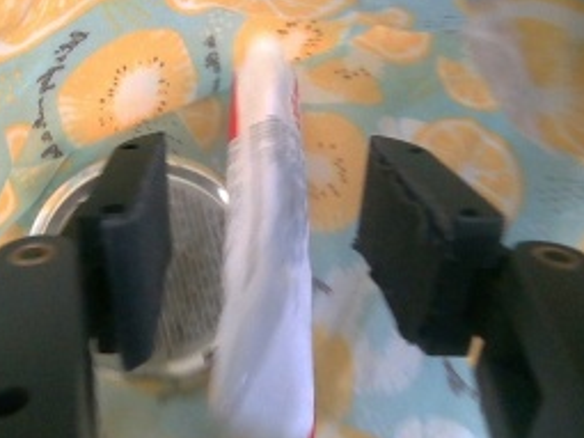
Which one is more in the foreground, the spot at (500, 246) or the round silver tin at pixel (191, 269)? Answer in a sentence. Weighing the spot at (500, 246) against the round silver tin at pixel (191, 269) for camera distance, the nearer is the spot at (500, 246).
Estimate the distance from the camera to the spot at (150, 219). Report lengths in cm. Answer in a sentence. The camera sees the spot at (150, 219) at a depth of 9.3 cm.
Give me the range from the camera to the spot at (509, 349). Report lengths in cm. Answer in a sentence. The camera is separated from the spot at (509, 349) by 8.1 cm.
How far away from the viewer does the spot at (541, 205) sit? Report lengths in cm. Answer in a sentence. Relative to the camera, the spot at (541, 205) sits at a depth of 20.2 cm.
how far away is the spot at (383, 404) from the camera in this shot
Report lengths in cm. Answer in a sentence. The distance from the camera to the spot at (383, 404) is 15.8 cm.
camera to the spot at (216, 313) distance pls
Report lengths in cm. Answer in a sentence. The spot at (216, 313) appears at a camera distance of 13.4 cm.
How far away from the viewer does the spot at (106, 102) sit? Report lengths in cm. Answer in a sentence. From the lens, the spot at (106, 102) is about 16.4 cm away.
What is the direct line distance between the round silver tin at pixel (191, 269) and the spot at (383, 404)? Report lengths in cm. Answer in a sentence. The round silver tin at pixel (191, 269) and the spot at (383, 404) are 7.5 cm apart.
